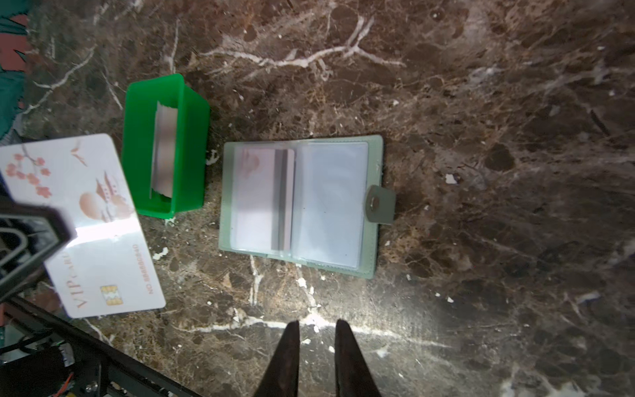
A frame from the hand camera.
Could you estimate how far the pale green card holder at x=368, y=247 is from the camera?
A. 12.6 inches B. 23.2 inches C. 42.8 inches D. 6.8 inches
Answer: D
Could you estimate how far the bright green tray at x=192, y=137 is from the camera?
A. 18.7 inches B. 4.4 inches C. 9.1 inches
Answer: C
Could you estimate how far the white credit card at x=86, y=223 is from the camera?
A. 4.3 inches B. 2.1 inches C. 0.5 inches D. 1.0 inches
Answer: A
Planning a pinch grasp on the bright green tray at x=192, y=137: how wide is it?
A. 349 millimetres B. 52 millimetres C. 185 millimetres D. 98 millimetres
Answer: D
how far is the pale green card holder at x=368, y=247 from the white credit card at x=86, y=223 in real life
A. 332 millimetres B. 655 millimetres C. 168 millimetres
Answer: C
